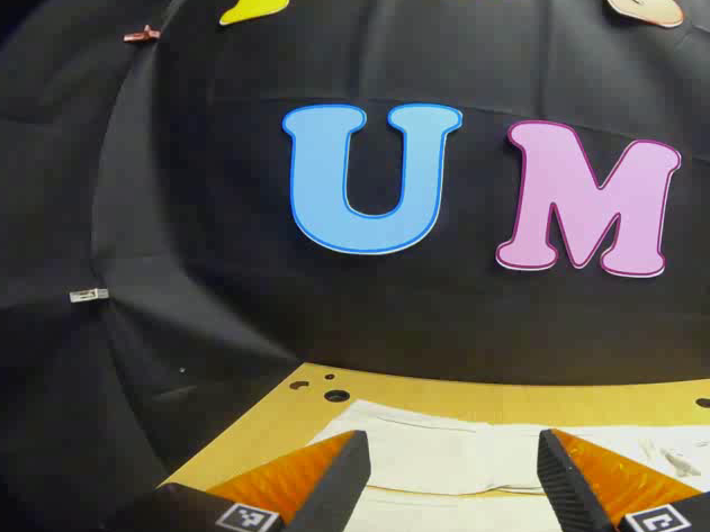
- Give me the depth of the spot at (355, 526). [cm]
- 34.3 centimetres
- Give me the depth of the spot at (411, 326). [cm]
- 71.7 centimetres
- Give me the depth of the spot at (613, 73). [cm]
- 44.9 centimetres
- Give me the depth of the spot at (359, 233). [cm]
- 64.6 centimetres
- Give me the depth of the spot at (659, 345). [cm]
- 54.9 centimetres
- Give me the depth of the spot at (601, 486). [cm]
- 7.7 centimetres
